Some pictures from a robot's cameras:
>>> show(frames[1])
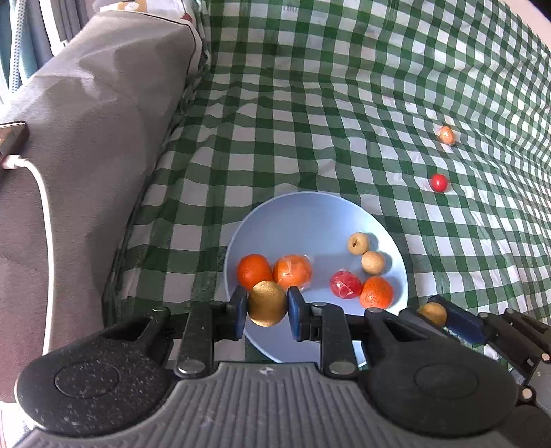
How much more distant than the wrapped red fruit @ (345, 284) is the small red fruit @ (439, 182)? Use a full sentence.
The extra depth of the small red fruit @ (439, 182) over the wrapped red fruit @ (345, 284) is 0.113 m.
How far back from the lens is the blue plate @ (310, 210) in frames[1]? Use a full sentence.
From where the picture was taken, the blue plate @ (310, 210) in frames[1] is about 0.293 m away.
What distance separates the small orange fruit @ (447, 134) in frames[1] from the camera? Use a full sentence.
By my estimate, the small orange fruit @ (447, 134) in frames[1] is 0.423 m from the camera.
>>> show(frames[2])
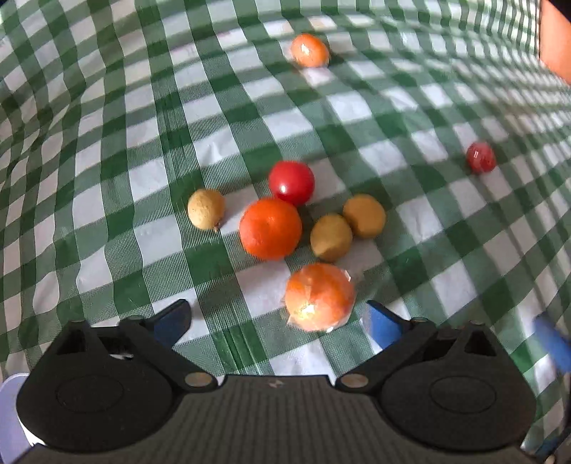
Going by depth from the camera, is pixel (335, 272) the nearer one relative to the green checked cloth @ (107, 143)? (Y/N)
Y
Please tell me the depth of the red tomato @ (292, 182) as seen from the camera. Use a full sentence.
The camera is separated from the red tomato @ (292, 182) by 0.162 m.
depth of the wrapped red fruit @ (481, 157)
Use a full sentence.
By my estimate, the wrapped red fruit @ (481, 157) is 0.184 m from the camera.
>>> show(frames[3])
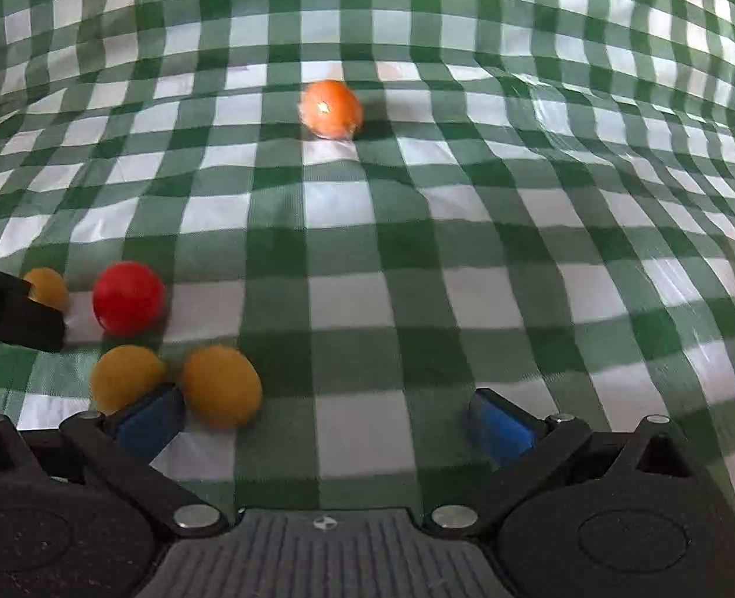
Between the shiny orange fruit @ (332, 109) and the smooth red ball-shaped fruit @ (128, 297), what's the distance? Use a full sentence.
A string stretched from the shiny orange fruit @ (332, 109) to the smooth red ball-shaped fruit @ (128, 297) would measure 0.165 m.
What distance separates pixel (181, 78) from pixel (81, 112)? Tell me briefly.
Pixel (181, 78) and pixel (81, 112) sit about 0.090 m from each other.
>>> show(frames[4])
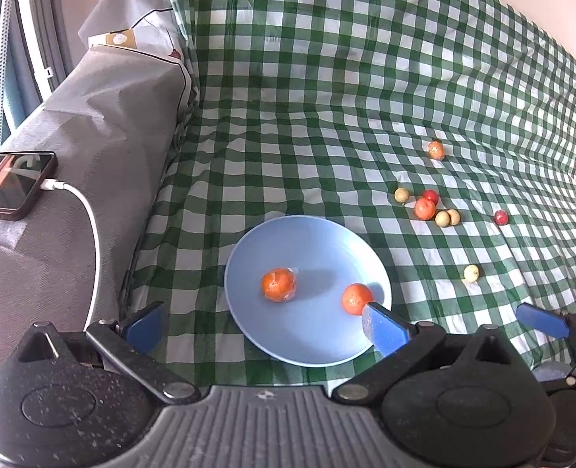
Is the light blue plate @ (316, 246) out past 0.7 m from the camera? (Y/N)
N
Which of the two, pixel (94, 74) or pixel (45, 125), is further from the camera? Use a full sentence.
In terms of distance to the camera, between pixel (94, 74) and pixel (45, 125) the larger belongs to pixel (94, 74).
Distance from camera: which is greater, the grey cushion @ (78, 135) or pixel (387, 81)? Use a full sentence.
Of the grey cushion @ (78, 135) and pixel (387, 81), the one with the larger depth is pixel (387, 81).
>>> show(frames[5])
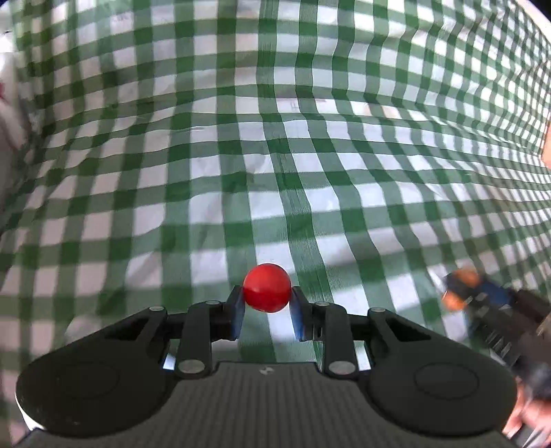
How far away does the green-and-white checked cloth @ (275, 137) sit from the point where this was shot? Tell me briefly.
The green-and-white checked cloth @ (275, 137) sits 0.290 m from the camera.
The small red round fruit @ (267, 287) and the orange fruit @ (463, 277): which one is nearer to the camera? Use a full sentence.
Of the two, the small red round fruit @ (267, 287) and the orange fruit @ (463, 277), the one nearest the camera is the small red round fruit.
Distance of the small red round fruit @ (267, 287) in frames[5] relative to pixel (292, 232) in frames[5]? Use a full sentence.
The distance separating pixel (292, 232) in frames[5] and the small red round fruit @ (267, 287) in frames[5] is roughly 0.097 m.
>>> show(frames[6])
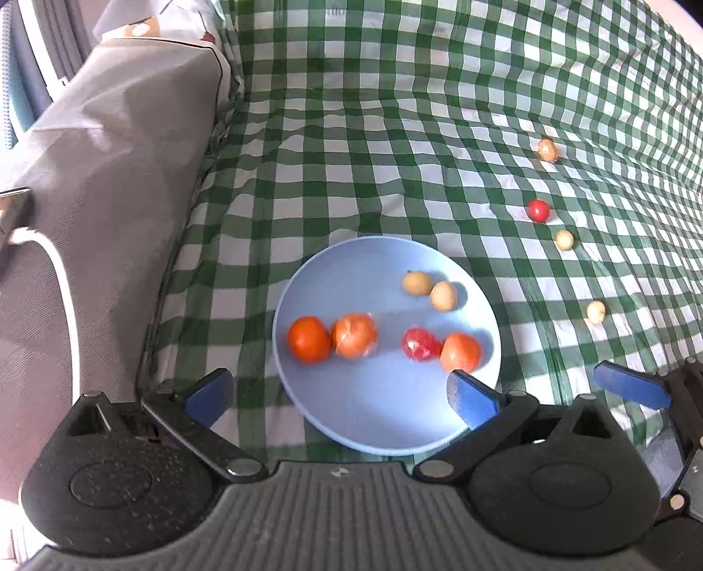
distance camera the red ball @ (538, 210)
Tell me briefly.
The depth of the red ball @ (538, 210) is 0.369 m.
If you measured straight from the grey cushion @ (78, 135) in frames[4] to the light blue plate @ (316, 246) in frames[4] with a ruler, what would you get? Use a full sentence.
A straight line from the grey cushion @ (78, 135) in frames[4] to the light blue plate @ (316, 246) in frames[4] would be 0.318 m long.
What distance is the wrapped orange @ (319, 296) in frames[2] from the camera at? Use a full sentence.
In camera coordinates, the wrapped orange @ (319, 296) in frames[2] has a depth of 0.127 m.
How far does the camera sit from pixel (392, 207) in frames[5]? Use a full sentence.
Pixel (392, 207) in frames[5] has a depth from the camera of 0.253 m.
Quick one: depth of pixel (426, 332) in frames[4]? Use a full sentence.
The picture puts pixel (426, 332) in frames[4] at a depth of 0.090 m.
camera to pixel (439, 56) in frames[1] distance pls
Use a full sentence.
Pixel (439, 56) in frames[1] has a depth from the camera of 0.395 m.
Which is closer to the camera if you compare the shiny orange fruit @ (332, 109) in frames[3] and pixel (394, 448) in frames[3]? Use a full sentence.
Of the shiny orange fruit @ (332, 109) in frames[3] and pixel (394, 448) in frames[3], the lower depth value goes to pixel (394, 448) in frames[3].
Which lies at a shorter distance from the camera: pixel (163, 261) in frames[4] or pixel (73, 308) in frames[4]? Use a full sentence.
Out of pixel (163, 261) in frames[4] and pixel (73, 308) in frames[4], closest to the camera is pixel (73, 308) in frames[4].
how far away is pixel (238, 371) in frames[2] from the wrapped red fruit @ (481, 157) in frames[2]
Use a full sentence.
Between the wrapped red fruit @ (481, 157) in frames[2] and pixel (238, 371) in frames[2], the distance is 0.263 m.
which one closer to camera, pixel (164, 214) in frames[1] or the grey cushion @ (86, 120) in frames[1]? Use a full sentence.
Between pixel (164, 214) in frames[1] and the grey cushion @ (86, 120) in frames[1], the one closer to the camera is the grey cushion @ (86, 120) in frames[1].
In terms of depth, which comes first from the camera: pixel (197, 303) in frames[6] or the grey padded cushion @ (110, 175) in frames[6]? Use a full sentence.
Checking pixel (197, 303) in frames[6] against the grey padded cushion @ (110, 175) in frames[6], the one with less depth is the grey padded cushion @ (110, 175) in frames[6].
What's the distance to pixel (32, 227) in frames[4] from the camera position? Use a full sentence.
The picture puts pixel (32, 227) in frames[4] at a depth of 0.170 m.
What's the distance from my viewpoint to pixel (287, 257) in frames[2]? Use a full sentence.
The picture puts pixel (287, 257) in frames[2] at a depth of 0.167 m.
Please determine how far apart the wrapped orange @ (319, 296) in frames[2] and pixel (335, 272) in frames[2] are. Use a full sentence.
The distance from the wrapped orange @ (319, 296) in frames[2] to pixel (335, 272) in frames[2] is 0.015 m.
